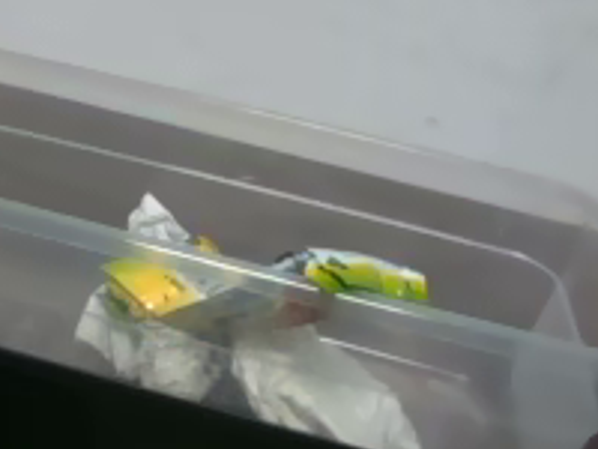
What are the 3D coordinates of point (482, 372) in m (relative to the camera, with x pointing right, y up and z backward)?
(0.054, -0.045, -0.304)

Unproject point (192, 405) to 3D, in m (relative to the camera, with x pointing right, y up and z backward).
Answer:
(-0.036, -0.060, -0.320)

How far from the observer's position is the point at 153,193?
429 millimetres

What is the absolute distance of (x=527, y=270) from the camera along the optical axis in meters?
0.421

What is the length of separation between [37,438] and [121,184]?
0.453 ft

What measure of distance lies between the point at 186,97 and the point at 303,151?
0.055 m

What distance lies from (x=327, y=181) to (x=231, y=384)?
12.7 centimetres

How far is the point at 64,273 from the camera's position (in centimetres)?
30.2

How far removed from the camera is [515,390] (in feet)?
1.009

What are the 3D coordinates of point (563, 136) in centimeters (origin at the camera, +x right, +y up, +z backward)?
(15.4, 5.2, -61.8)

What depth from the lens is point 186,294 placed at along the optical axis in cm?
30.1

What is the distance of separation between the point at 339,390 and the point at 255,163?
0.138 metres

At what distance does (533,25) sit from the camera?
1.939ft

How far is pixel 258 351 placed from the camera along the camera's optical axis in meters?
0.311

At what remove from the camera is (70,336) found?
31.9cm

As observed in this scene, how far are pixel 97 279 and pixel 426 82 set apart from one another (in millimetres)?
353

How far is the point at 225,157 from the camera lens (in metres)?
0.425
